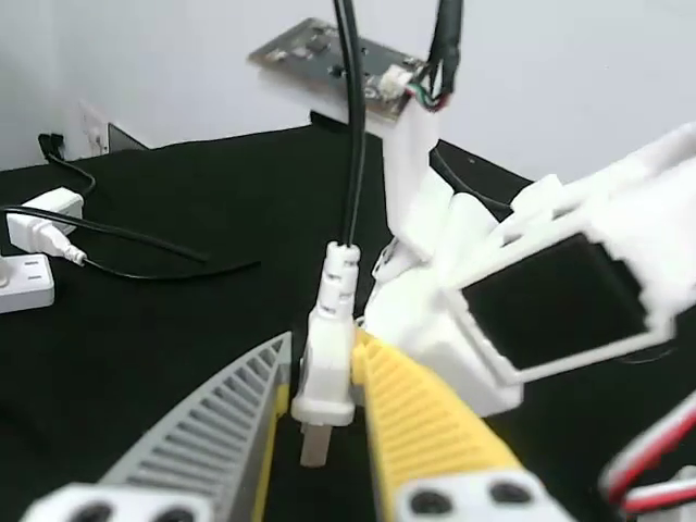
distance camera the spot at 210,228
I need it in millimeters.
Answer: Approx. 415 millimeters.
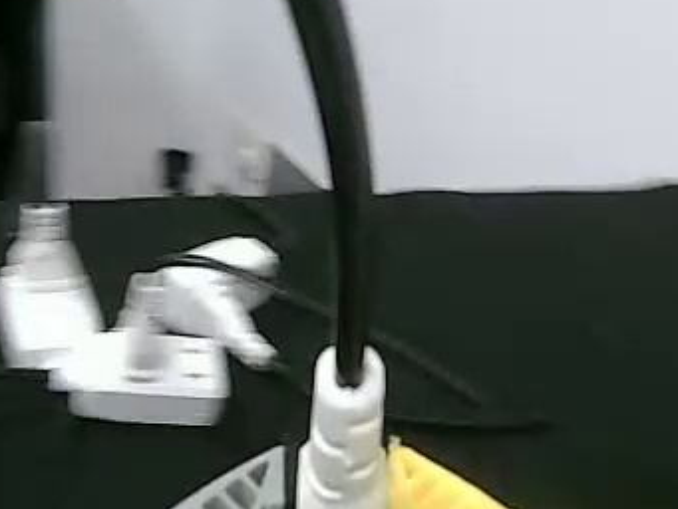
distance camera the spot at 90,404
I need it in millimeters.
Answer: Approx. 329 millimeters.
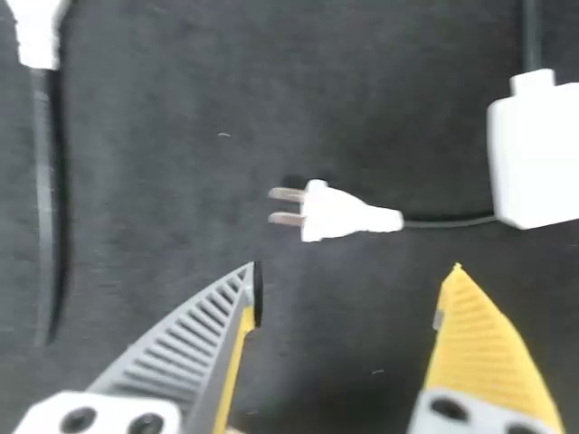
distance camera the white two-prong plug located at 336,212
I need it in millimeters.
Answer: Approx. 167 millimeters.
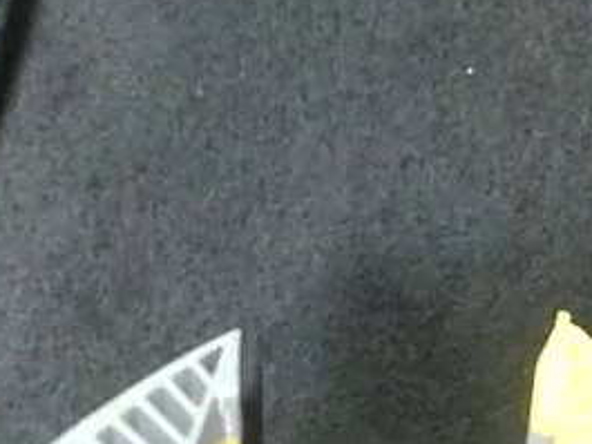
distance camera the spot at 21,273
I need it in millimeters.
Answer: Approx. 150 millimeters.
